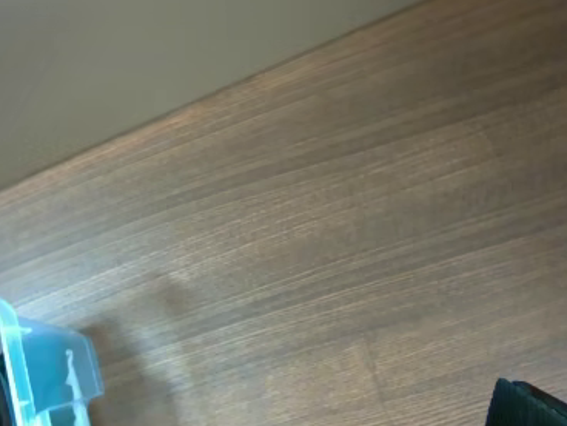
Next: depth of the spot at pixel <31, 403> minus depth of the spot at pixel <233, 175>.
Something like -15 cm.

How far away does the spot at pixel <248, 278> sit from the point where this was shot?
Approximately 48 cm.

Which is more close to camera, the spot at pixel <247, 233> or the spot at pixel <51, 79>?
Should be the spot at pixel <51, 79>.

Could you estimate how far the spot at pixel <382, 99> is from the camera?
Somewhere near 50 cm.

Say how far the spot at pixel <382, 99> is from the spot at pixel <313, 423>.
The distance is about 31 cm.

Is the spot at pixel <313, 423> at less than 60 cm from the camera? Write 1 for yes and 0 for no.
1

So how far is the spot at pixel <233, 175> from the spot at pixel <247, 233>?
Around 6 cm.

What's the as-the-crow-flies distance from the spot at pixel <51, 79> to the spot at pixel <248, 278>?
Just about 25 cm.

